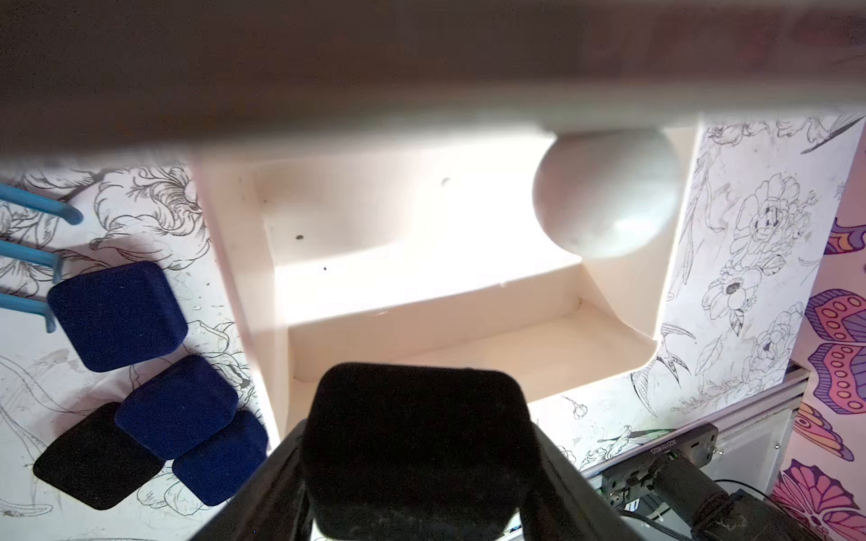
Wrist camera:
axial distance tip to the white drawer at (x=422, y=300): 0.100m
the navy brooch boxes at (x=116, y=316) fingertip range: 0.210m
the white drawer at (x=422, y=300) sideways correction: right by 0.002m
